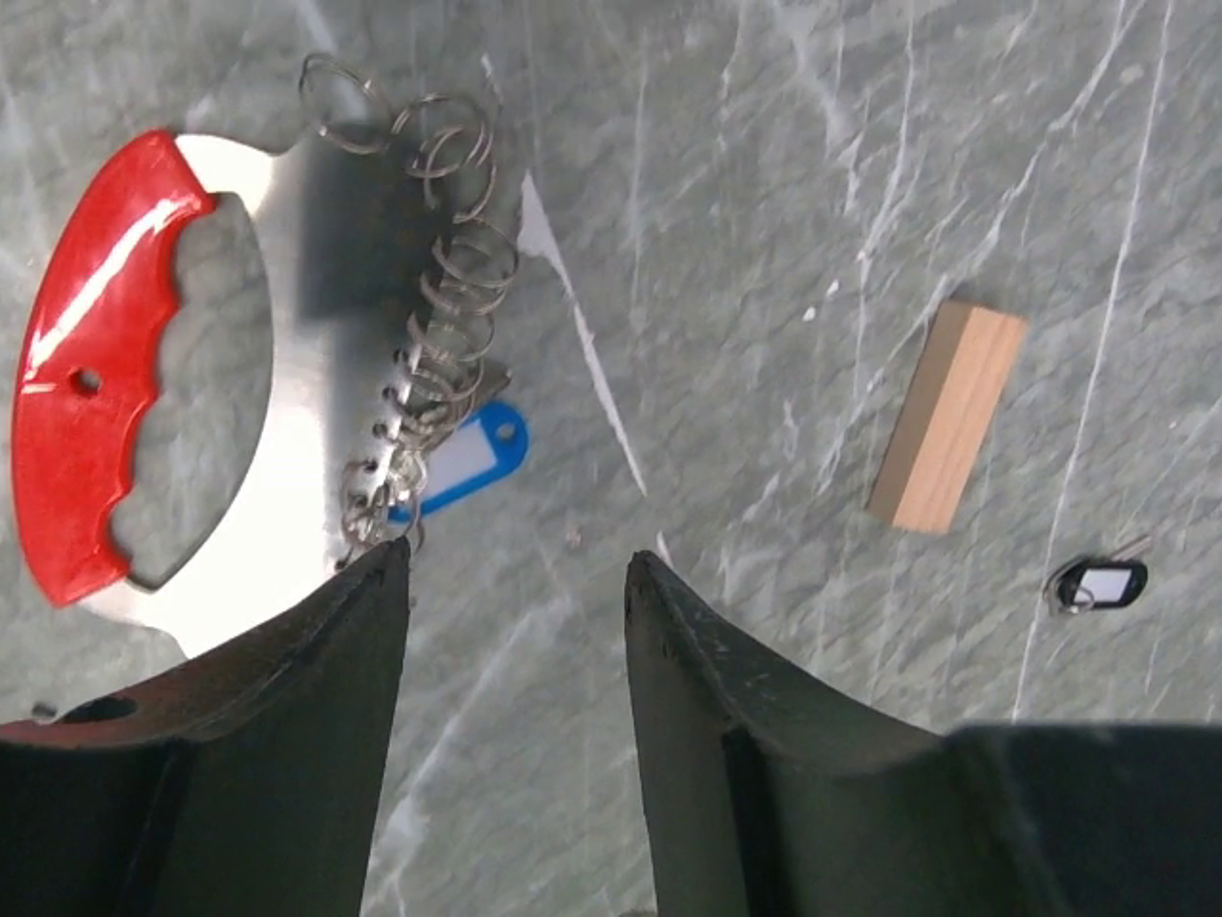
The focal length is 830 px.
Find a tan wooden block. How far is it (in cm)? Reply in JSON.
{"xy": [976, 335], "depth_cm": 25.7}
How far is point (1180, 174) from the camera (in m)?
0.281
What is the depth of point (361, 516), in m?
0.224
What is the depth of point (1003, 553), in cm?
31.3
